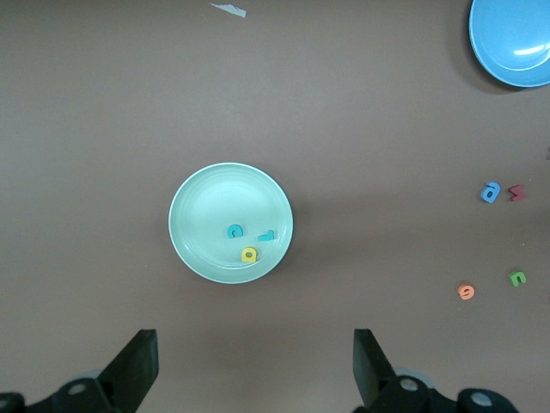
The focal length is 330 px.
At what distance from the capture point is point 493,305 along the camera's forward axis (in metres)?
0.597

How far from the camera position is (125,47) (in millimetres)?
504

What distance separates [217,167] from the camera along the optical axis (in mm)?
522

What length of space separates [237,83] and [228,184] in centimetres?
15.8

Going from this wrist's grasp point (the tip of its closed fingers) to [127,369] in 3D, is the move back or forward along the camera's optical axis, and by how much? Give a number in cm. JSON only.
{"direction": "back", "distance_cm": 4.4}

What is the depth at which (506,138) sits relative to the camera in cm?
54.4

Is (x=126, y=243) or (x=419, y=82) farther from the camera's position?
(x=126, y=243)

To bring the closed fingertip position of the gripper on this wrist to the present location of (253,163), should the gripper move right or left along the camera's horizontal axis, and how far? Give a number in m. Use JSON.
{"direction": "left", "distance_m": 0.030}

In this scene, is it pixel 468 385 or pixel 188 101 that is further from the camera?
pixel 468 385

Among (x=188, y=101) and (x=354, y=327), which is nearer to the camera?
(x=188, y=101)

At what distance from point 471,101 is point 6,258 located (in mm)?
812

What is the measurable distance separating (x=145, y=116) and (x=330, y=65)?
0.300 metres

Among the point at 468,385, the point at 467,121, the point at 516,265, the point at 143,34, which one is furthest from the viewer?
the point at 468,385

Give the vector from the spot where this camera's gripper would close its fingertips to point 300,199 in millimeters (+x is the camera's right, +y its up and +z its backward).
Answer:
(48, 81, -388)

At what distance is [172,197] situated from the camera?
0.547m

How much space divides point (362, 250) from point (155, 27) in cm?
48.3

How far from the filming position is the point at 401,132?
0.538 metres

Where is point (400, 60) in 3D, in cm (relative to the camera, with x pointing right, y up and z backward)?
(19.1, 23.4, -51.8)

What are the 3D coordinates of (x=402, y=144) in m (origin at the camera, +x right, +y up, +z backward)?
(0.204, 0.106, -0.541)

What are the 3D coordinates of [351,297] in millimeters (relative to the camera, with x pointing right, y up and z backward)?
(129, -153, -587)

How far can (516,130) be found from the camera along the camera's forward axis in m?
0.542

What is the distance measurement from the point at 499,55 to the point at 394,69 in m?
0.165

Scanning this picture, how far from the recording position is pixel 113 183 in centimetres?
54.0

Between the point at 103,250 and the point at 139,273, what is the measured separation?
70mm

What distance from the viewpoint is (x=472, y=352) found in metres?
0.614

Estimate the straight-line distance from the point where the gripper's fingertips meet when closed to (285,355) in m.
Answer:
0.486

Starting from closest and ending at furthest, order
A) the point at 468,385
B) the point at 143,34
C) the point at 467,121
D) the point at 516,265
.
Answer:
1. the point at 143,34
2. the point at 467,121
3. the point at 516,265
4. the point at 468,385
